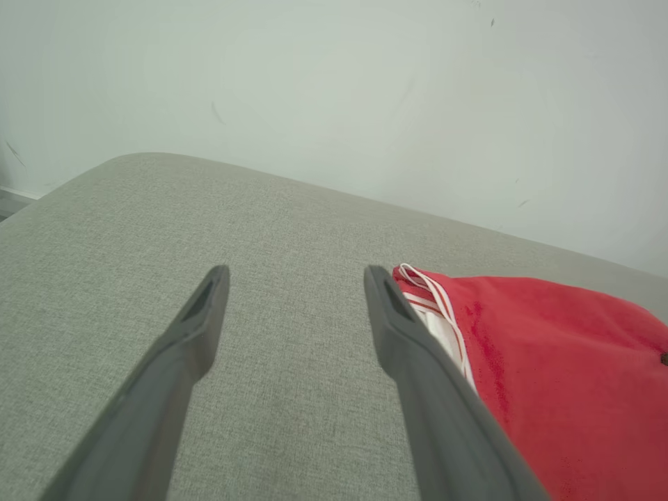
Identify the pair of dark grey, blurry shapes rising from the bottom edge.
The gripper's fingers.
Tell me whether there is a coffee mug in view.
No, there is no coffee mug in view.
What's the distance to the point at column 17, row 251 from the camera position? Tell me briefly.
Maybe 23.6 centimetres.
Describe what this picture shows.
A two-fingered gripper reaches over a grey-green fabric-like surface where a piece of red cloth with white cord and trim lies near a pale wall.
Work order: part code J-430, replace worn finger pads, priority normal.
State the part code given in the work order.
The part code is J-430.
